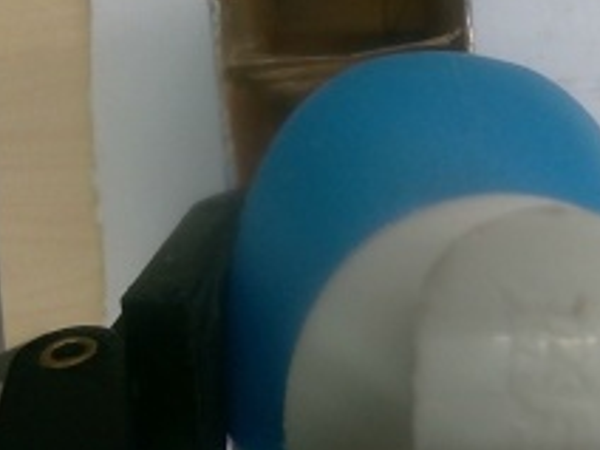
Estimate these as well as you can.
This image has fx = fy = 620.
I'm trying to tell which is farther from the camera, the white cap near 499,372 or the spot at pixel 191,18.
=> spot at pixel 191,18
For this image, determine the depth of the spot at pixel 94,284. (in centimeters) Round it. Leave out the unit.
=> 46
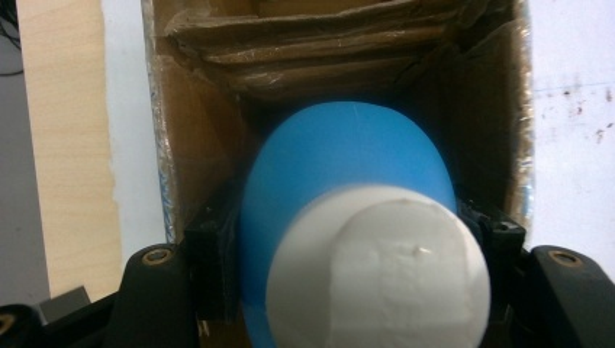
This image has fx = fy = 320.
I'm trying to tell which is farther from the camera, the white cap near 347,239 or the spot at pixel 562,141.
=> spot at pixel 562,141
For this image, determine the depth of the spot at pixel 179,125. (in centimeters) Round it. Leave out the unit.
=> 10
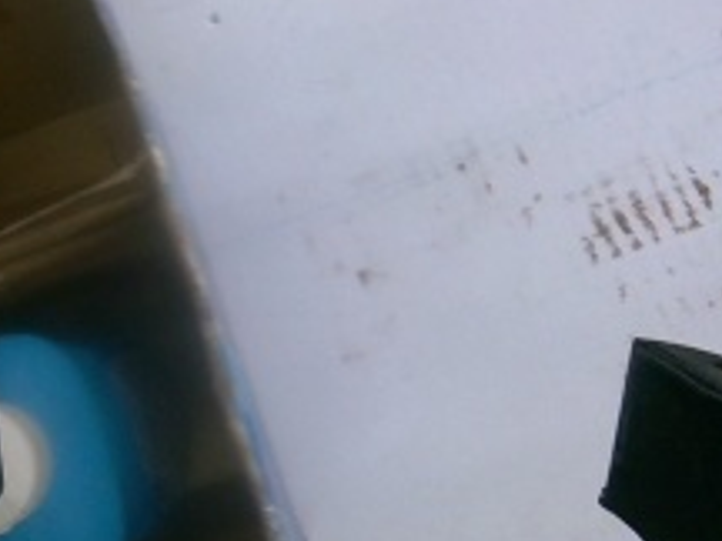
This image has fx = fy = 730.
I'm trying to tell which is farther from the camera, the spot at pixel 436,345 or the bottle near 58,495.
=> spot at pixel 436,345
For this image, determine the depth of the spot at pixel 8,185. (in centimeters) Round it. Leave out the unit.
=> 35
